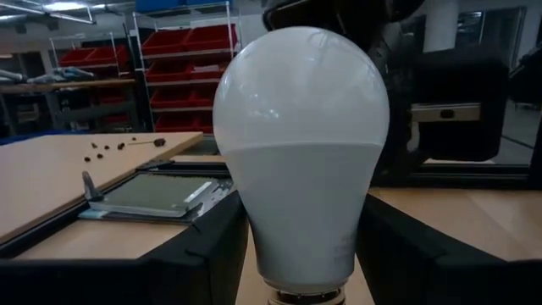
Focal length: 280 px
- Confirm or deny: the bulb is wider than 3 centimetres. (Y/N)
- Y.
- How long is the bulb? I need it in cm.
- 7.6 centimetres.
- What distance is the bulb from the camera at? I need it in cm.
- 7.0 centimetres.
